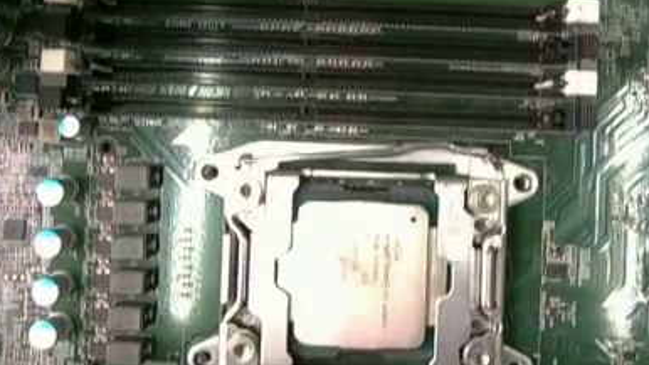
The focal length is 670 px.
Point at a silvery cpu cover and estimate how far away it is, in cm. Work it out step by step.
Location: (490, 259)
Endpoints: (224, 268), (503, 275)
Span in pixels = √((503 - 224)² + (275 - 268)²) = 279 px
Actual span ≈ 8.2 cm
Depth = focal length · actual span / span in pixels = 670 · 8.2 / 279 = 19.7 cm
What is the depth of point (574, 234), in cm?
20.2
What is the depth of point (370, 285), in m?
0.19
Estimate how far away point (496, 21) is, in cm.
20.0
